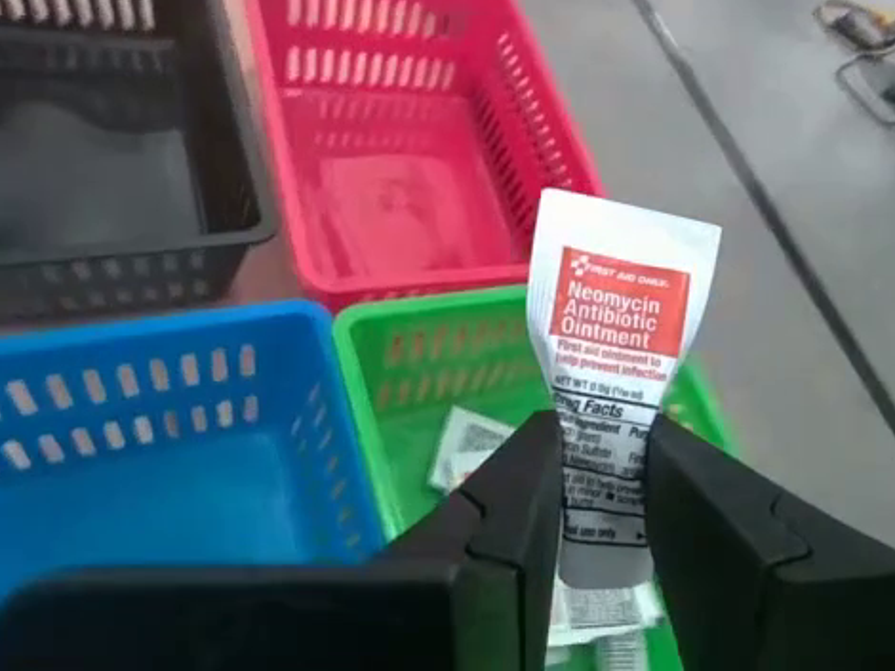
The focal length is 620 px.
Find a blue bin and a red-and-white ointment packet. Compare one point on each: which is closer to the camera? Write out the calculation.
Blue bin: pixel (145, 439), depth ≈ 17.8 cm
Red-and-white ointment packet: pixel (623, 258), depth ≈ 9.7 cm
Compare the depths: 9.7 < 17.8
Answer: red-and-white ointment packet
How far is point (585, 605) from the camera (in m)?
0.197
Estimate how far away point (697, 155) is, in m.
1.845
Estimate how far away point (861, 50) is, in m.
2.622
